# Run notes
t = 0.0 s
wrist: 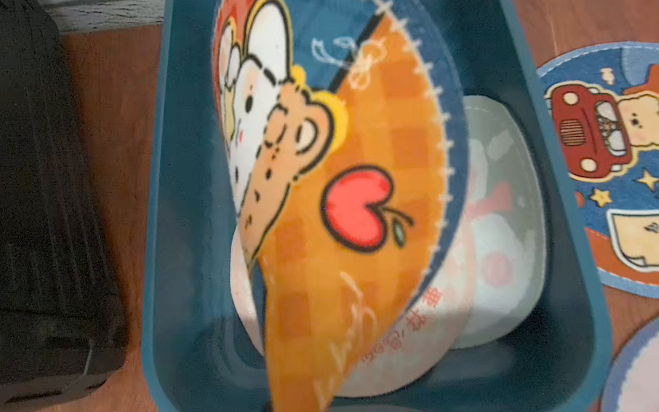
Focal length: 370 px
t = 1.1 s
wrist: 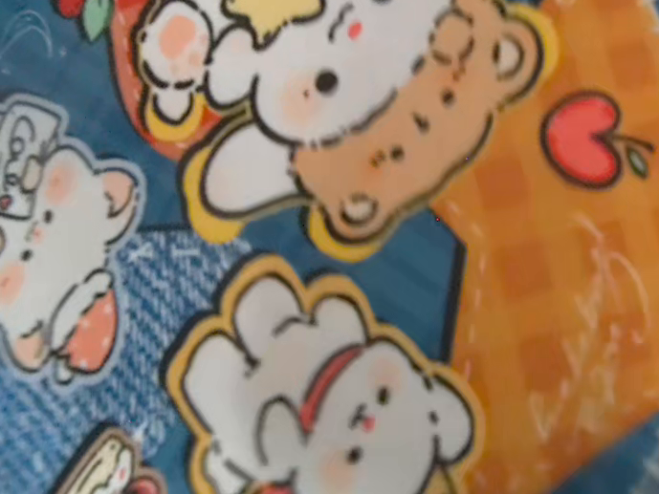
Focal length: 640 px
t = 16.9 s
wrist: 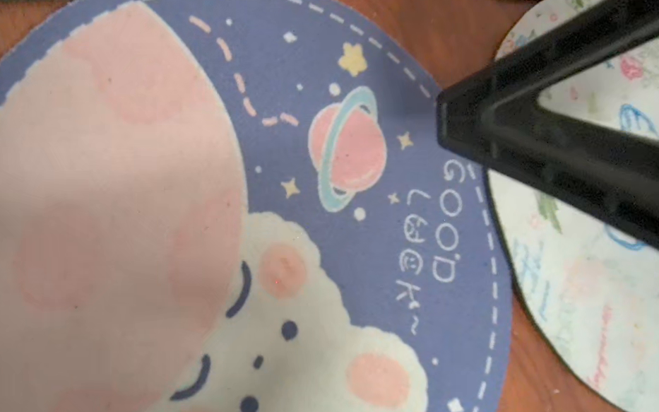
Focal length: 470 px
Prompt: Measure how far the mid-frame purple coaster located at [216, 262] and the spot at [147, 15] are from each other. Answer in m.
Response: Around 0.073 meters.

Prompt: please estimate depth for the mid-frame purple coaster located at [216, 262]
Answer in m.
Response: Around 0.134 meters.

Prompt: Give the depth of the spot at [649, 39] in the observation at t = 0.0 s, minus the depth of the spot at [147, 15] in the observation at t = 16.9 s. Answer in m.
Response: 0.180 meters.

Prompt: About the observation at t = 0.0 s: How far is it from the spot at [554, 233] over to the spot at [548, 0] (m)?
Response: Around 0.222 meters.

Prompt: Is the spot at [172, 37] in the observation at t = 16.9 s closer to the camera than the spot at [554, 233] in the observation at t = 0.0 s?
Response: Yes.

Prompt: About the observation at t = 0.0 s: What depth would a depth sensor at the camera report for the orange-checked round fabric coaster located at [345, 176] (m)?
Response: Around 0.082 meters.

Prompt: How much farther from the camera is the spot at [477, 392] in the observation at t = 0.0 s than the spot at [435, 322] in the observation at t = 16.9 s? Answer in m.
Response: 0.076 meters.

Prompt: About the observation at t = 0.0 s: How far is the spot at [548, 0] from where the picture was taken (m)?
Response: Around 0.340 meters.

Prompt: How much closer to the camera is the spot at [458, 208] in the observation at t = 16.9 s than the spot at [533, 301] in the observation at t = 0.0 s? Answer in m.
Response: 0.067 meters.

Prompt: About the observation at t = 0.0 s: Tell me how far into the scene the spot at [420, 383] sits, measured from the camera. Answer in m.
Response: Around 0.256 meters.

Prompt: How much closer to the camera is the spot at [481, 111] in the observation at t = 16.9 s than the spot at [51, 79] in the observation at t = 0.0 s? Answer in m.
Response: 0.167 meters.

